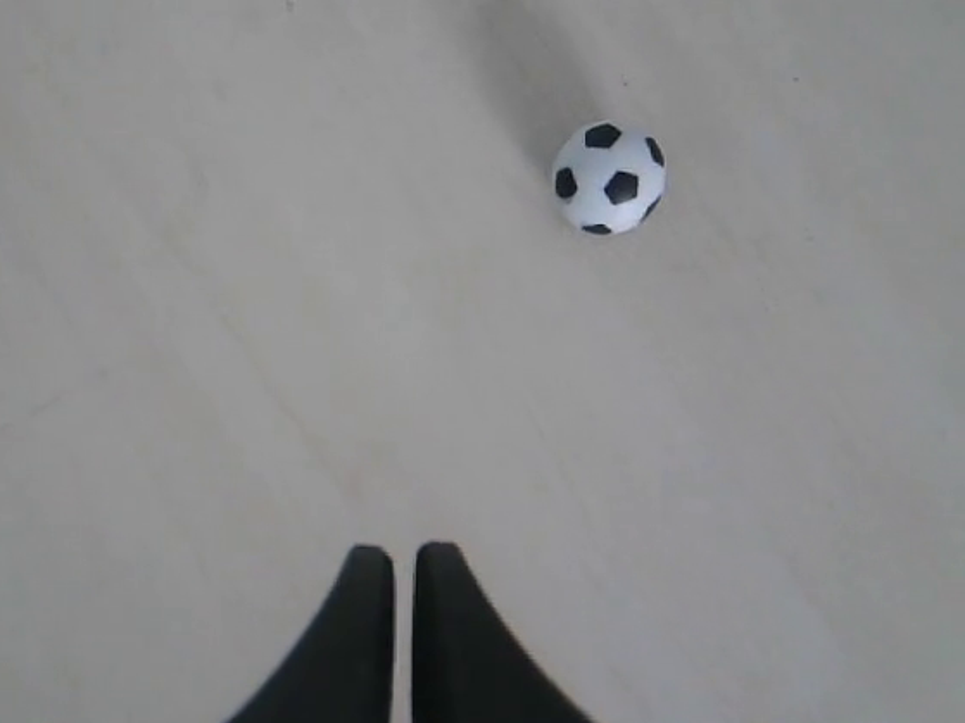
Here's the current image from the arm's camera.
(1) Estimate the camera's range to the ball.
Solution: 0.259m, roughly.
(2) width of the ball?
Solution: 0.035m, roughly.
